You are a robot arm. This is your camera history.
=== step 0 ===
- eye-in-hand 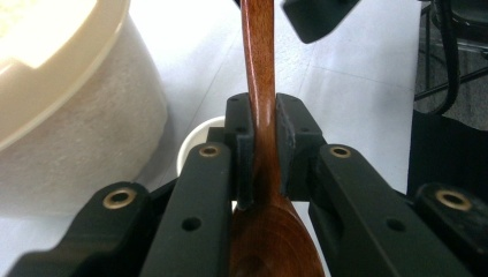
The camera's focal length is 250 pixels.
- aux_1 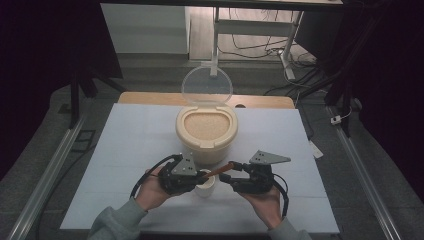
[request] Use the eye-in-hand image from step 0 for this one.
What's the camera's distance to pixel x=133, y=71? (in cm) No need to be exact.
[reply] 16 cm
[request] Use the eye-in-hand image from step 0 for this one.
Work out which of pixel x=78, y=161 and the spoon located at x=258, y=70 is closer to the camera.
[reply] The spoon located at x=258, y=70
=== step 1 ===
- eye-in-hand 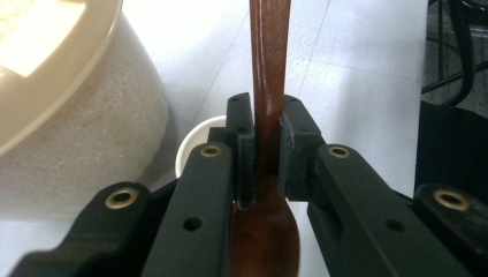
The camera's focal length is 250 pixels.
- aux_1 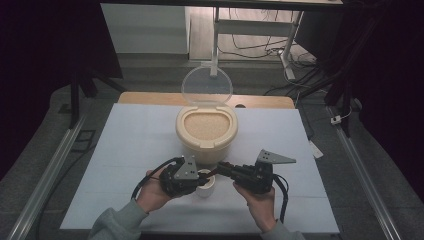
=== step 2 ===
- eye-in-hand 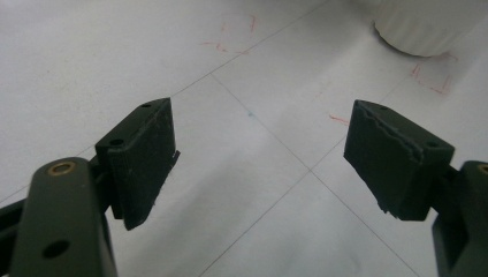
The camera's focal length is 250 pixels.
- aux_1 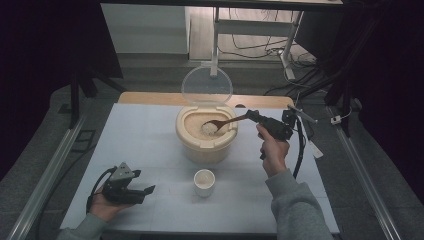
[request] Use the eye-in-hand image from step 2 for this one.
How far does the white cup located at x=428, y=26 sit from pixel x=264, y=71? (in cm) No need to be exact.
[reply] 11 cm
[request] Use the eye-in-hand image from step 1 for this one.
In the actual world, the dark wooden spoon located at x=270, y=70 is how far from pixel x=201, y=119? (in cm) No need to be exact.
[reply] 16 cm
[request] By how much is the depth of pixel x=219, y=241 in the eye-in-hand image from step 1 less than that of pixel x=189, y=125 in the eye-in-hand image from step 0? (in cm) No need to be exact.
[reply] 20 cm
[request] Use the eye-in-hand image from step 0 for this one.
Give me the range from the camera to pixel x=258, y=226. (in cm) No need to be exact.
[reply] 8 cm
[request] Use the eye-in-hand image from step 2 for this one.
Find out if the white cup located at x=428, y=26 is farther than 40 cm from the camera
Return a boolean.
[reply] False
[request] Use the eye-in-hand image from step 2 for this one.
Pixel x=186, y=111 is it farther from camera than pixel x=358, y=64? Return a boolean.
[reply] False
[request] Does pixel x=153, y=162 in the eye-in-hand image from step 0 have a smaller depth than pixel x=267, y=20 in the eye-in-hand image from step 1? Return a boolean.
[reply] False
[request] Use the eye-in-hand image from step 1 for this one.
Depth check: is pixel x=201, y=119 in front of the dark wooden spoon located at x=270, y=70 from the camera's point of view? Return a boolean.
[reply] False
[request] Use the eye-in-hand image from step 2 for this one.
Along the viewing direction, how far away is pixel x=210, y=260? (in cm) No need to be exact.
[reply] 12 cm
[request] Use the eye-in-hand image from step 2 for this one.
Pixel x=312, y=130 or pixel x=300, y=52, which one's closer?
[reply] Pixel x=312, y=130
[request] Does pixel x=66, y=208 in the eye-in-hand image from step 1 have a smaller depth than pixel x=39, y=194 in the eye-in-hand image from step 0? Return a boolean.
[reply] False
